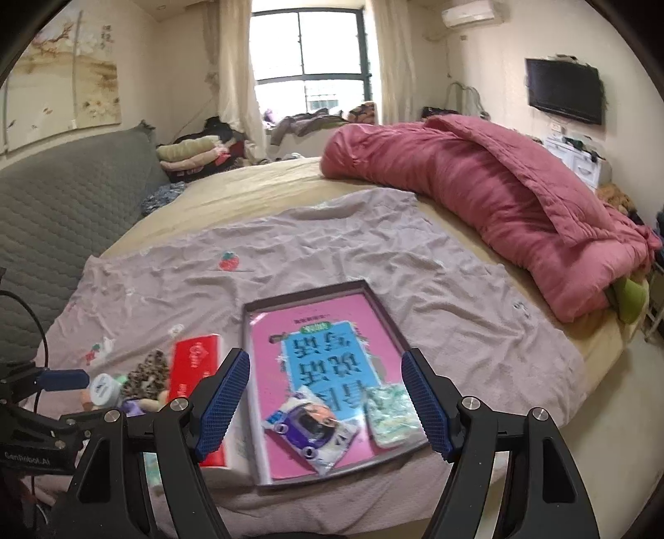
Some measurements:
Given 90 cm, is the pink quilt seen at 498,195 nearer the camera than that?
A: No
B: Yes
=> B
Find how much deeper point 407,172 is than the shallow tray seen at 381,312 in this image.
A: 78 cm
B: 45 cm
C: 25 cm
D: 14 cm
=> B
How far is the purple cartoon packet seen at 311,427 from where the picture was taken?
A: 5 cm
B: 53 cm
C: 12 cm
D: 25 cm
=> D
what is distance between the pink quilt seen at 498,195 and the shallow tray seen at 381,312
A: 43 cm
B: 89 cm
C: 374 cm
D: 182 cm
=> A
